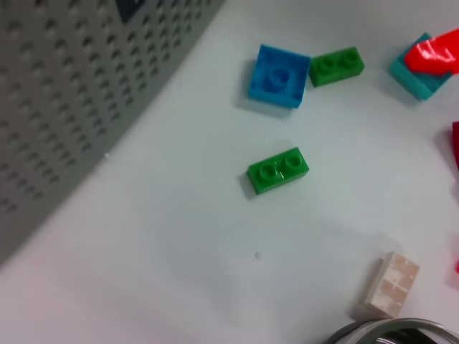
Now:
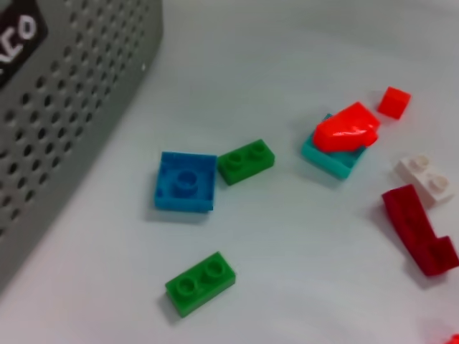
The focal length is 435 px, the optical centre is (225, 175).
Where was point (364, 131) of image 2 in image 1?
[455, 59]
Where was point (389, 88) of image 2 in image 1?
out of view
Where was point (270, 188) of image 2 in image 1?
[351, 97]
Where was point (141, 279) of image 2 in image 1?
[228, 156]
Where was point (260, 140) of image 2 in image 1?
[354, 49]
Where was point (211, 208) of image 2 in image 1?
[297, 106]
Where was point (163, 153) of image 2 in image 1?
[262, 47]
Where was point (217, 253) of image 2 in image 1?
[296, 148]
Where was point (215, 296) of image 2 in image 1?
[287, 183]
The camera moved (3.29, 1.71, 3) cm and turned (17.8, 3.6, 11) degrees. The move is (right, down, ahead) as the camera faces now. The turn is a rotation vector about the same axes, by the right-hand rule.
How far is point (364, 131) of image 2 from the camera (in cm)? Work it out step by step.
Same point in image 1: (455, 59)
Lens distortion: small
Corrected for the turn = (455, 59) rotated by (-17.8, -3.6, -11) degrees = (400, 161)
Disparity in x = 400 - 364 = 36 px
Pixels from centre = 400 - 225 = 175 px
Depth = (focal length · move right - pixels from centre · move ahead) / disparity = (435 · 3.29 - 175 · 3) / 36 = (1431.15 - 525) / 36 = 906.15 / 36 = 25.2 cm
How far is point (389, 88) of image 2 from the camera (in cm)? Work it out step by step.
Same point in image 1: out of view, so can't triangulate
Depth by eye ≈ 28.3 cm
